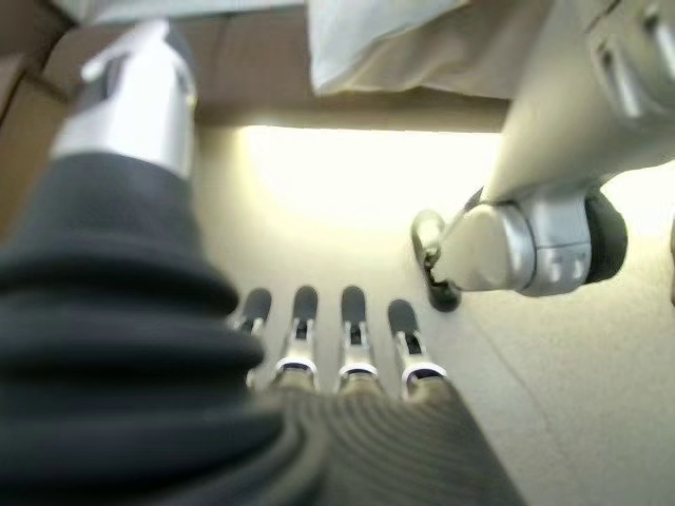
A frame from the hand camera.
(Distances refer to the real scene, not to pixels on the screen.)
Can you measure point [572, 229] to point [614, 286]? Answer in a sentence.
A string stretched from point [572, 229] to point [614, 286] would measure 373 mm.
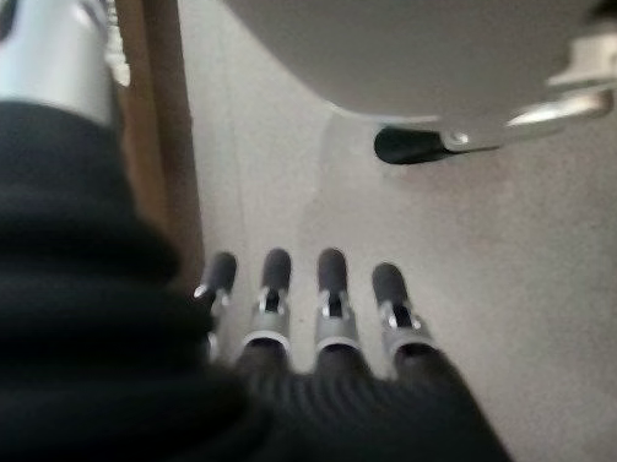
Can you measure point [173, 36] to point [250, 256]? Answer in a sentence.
A string stretched from point [173, 36] to point [250, 256] would measure 395 mm.
